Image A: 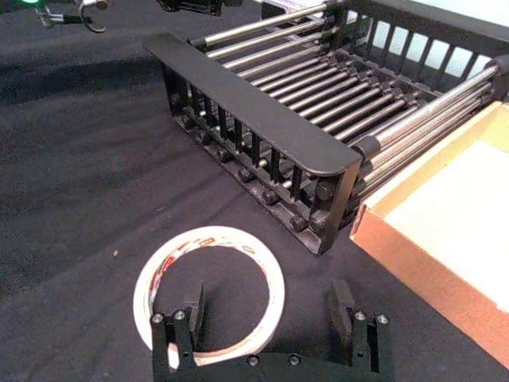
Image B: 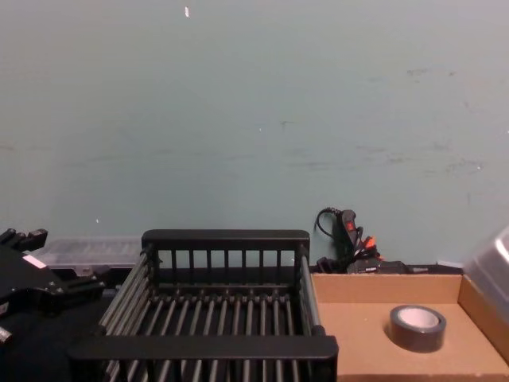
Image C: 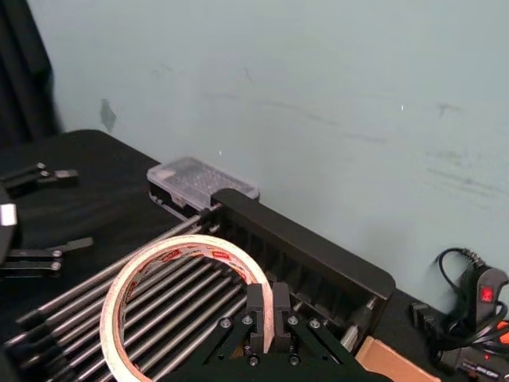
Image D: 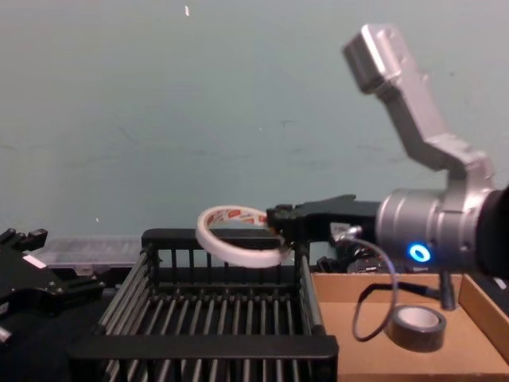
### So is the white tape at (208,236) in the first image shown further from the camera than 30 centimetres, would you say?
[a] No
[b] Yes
a

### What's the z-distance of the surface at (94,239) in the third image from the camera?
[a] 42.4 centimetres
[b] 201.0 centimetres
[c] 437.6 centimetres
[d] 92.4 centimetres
a

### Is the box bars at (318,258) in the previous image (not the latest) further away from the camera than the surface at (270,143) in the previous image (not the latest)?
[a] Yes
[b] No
b

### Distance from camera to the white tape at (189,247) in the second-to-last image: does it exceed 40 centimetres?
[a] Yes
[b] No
b

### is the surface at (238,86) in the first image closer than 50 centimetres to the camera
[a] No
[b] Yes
b

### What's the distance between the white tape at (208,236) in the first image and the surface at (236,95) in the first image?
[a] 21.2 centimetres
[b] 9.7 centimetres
b

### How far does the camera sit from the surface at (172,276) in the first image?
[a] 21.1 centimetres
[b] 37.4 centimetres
a

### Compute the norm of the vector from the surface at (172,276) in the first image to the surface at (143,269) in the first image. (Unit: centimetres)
2.0 centimetres

